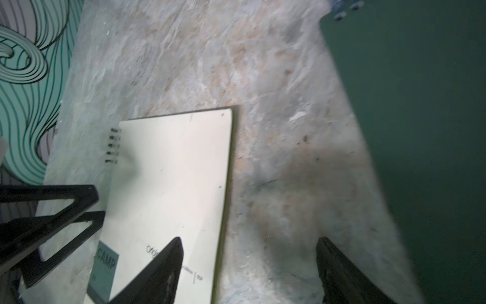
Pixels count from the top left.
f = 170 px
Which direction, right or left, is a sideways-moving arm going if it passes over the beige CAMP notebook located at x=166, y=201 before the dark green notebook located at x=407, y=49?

Right.

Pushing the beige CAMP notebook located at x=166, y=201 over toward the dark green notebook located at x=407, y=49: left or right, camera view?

Right.

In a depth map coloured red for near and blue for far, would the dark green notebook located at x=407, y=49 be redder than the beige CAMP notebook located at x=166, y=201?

Yes.

